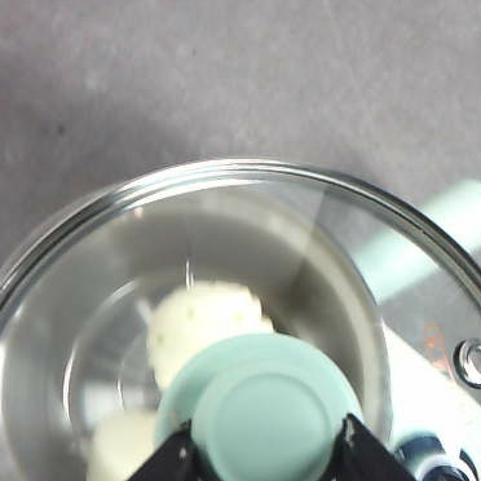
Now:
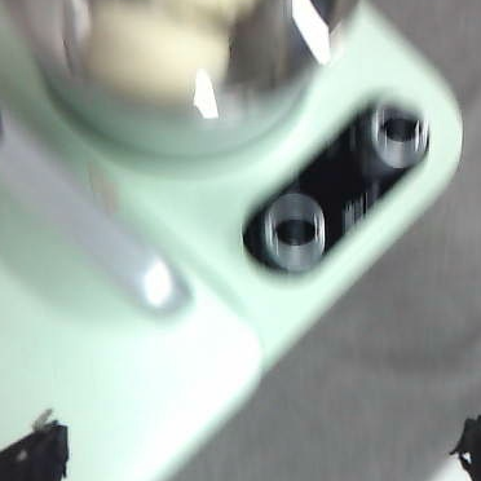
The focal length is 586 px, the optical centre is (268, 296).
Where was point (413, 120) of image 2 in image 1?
[461, 478]
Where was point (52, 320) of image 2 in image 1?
out of view
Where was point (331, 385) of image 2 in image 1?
out of view
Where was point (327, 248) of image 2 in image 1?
out of view
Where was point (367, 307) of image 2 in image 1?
out of view
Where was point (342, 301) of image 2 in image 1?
out of view
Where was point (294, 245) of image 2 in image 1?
out of view
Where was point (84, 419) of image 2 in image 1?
out of view
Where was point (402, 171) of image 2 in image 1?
out of view
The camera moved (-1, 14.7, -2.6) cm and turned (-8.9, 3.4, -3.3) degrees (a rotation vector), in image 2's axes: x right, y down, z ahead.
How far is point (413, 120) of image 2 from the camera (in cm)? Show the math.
Same point in image 1: (461, 478)
Lens distortion: small
Without the rotation = (461, 478) rotated by (8.9, -3.4, 3.3) degrees = (409, 389)
Parallax in y = 389 - 120 = 269 px
Pixels from centre = 389 - 296 = 93 px
Depth = (focal length · move down - pixels from centre · move ahead) / parallax = (586 · 14.7 - 93 · (-2.6)) / 269 = (8614.2 - (-241.8)) / 269 = 8856 / 269 = 32.9 cm
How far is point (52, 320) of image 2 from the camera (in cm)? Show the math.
Same point in image 1: out of view, so can't triangulate
Depth ≈ 27.5 cm
